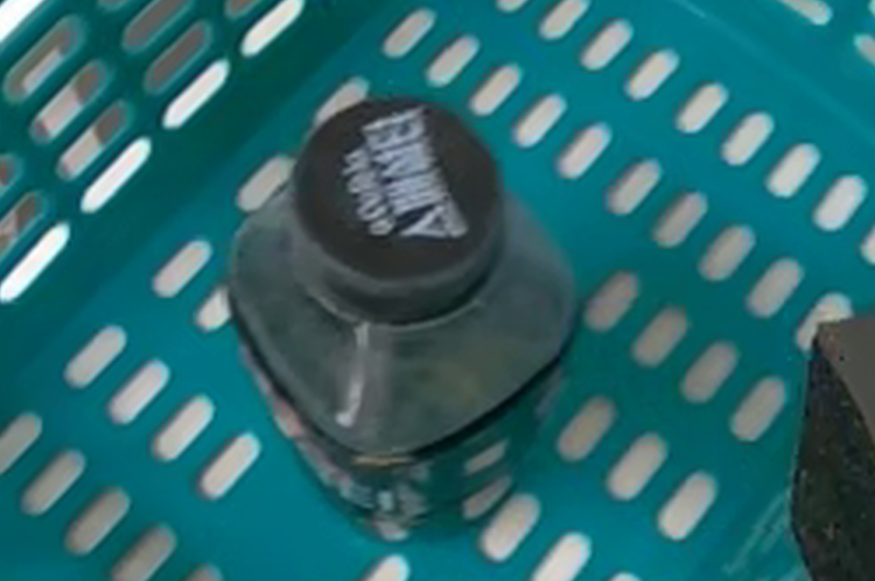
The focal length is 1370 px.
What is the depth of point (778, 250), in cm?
42.8
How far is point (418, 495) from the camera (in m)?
0.333
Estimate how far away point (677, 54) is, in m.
0.456
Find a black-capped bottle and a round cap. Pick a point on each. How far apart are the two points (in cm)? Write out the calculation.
Black-capped bottle: at (404, 309), depth ≈ 24.6 cm
Round cap: at (397, 194), depth ≈ 24.7 cm
Difference in the image plane ≈ 2.1 cm
Depth difference = 24.7 − 24.6 = 0.1 cm
Straight-line distance = √(difference in the image plane² + depth difference²) = √(2.1² + 0.1²) = 2.1 cm
